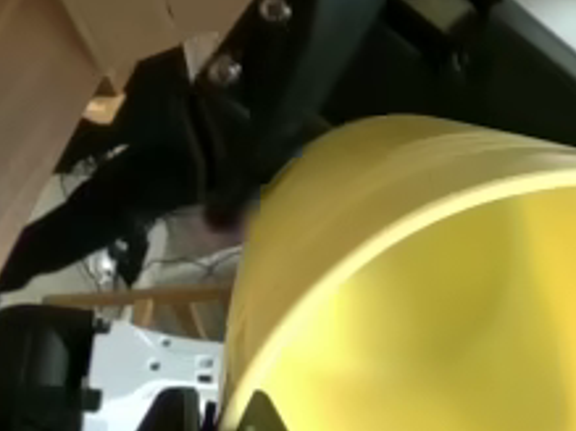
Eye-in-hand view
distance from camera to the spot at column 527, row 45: 20 centimetres
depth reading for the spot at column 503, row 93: 20 centimetres
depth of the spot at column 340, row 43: 17 centimetres
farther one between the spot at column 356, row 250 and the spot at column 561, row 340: the spot at column 561, row 340
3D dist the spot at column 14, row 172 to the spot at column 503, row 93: 63 centimetres
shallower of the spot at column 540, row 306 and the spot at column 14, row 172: the spot at column 540, row 306
